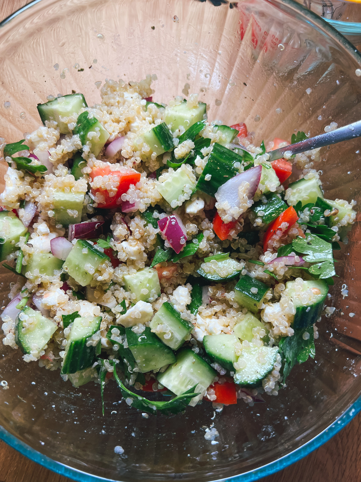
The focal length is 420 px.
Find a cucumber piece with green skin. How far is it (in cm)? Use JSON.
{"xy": [187, 375], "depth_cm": 18.3}
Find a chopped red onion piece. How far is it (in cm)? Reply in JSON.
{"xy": [236, 183], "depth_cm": 18.8}
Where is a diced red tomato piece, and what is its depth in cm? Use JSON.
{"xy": [122, 186], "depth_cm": 19.3}
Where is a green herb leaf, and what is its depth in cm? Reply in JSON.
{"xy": [156, 406], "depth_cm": 18.6}
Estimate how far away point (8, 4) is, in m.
0.250
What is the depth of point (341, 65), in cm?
21.7
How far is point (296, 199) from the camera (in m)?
0.203
